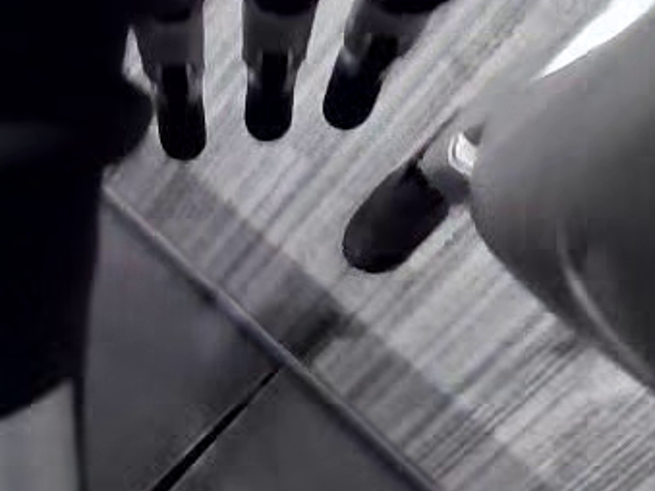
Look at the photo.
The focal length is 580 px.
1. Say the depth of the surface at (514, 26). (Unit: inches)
23.6 in
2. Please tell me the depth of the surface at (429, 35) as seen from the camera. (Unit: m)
0.611 m
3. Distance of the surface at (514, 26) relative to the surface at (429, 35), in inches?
2.9 in
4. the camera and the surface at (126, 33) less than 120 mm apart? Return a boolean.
true
